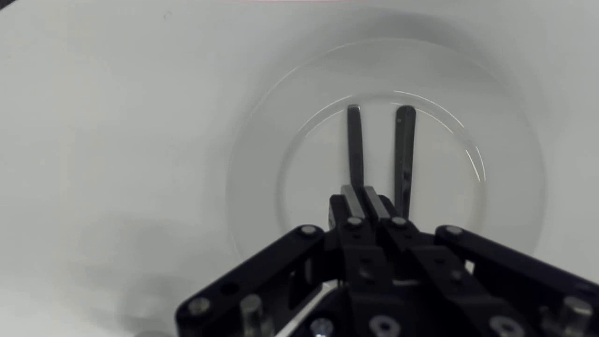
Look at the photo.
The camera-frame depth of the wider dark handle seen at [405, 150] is 26 centimetres.
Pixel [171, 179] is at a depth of 29 centimetres.
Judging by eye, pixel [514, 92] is 27 centimetres from the camera.
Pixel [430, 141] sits 27 centimetres from the camera.
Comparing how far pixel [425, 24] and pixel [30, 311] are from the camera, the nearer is pixel [425, 24].
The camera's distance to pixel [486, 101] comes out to 25 centimetres.
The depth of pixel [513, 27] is 26 centimetres.
